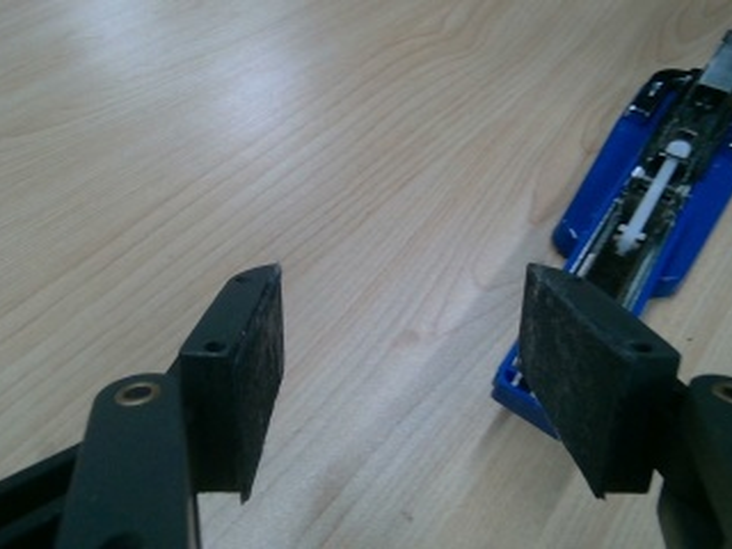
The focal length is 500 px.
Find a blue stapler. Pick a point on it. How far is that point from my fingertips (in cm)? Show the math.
Where the fingertips would meet: at (392, 307), depth ≈ 11.4 cm
Blue stapler: at (669, 168), depth ≈ 18.0 cm
Ahead = object depth − fingertip depth = 18.0 − 11.4 = 6.6 cm
Right of the fingertips ≈ 10.7 cm
Down from the fingertips ≈ -4.6 cm
Total distance = √(ahead² + right² + down²) = √(6.6² + 10.7² + (-4.6)²) = 13.4 cm
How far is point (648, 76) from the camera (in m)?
0.27
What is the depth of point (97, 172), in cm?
23.9
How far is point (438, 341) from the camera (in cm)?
17.9
